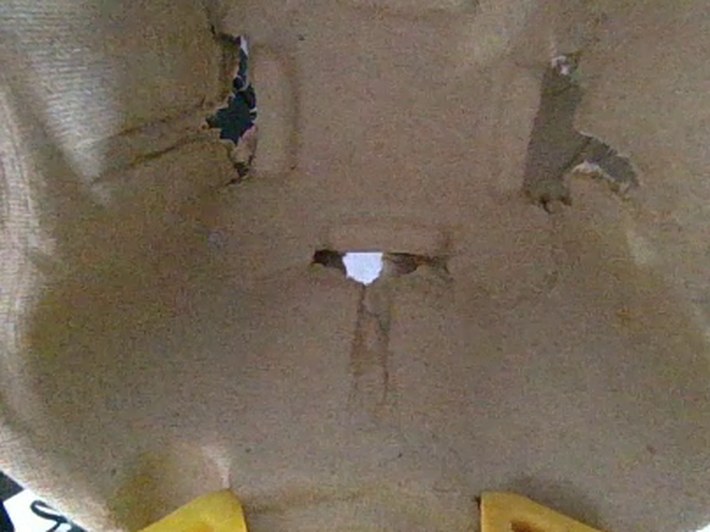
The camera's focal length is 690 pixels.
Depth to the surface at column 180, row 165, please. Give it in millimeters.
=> 95 mm
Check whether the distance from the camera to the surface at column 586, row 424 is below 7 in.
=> Yes
